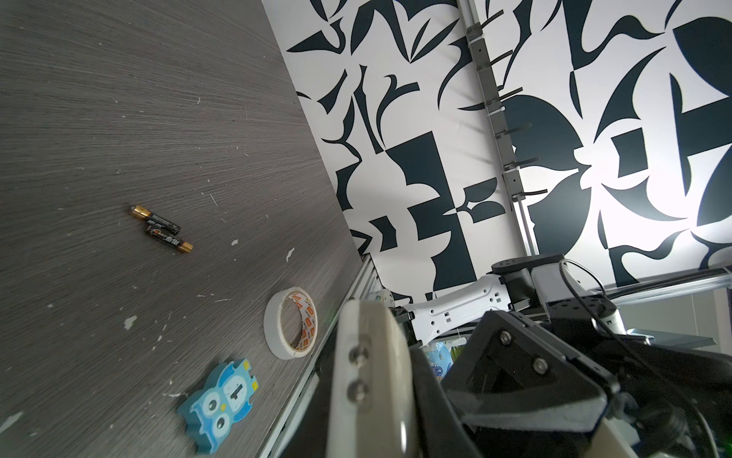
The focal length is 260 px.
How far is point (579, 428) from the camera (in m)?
0.12
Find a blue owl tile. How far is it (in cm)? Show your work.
Position in the image: (217, 406)
Edges: (203, 388), (238, 421)
Size in pixels = √((238 − 203)² + (421 − 388)²) = 48 px
Real size ≈ 4.9 cm
Depth = focal length × real size ÷ size in pixels = 260 × 4.9 ÷ 48 = 26.5 cm
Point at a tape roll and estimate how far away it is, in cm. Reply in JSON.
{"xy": [286, 352], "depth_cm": 34.2}
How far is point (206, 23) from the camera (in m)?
0.41
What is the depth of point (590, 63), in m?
0.57
